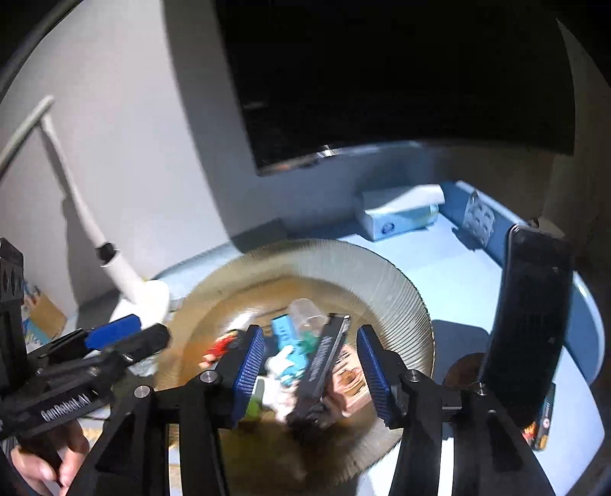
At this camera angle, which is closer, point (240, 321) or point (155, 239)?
point (240, 321)

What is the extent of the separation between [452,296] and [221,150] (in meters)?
0.394

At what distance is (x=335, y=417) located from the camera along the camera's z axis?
0.167m

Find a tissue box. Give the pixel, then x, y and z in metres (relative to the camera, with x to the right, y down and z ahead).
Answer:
(397, 214), at (0.144, -0.091, 0.352)

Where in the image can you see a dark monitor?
(382, 76)

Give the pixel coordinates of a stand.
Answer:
(530, 324)

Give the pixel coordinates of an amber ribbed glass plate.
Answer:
(401, 282)

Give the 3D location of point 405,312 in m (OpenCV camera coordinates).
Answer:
(0.094, 0.040, 0.212)

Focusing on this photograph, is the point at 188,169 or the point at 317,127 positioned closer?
the point at 317,127

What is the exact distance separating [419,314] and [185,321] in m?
0.249

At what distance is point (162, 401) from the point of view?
64 millimetres

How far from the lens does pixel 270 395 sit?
0.199 m

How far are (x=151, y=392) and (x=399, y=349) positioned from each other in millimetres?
215

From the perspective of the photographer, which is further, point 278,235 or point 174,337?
point 278,235

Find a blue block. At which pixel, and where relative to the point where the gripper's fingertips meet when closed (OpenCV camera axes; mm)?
[284,332], offset (-28, 35, 136)

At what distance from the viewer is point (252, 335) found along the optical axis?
11.0cm

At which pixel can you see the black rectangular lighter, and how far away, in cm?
(322, 366), 18.7 cm

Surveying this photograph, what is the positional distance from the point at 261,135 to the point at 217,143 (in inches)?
4.86

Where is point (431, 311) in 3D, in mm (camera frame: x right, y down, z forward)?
(154, 52, 262)

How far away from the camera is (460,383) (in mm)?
187

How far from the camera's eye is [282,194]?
0.384 meters

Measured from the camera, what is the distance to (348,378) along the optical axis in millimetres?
181

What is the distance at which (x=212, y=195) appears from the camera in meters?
0.355
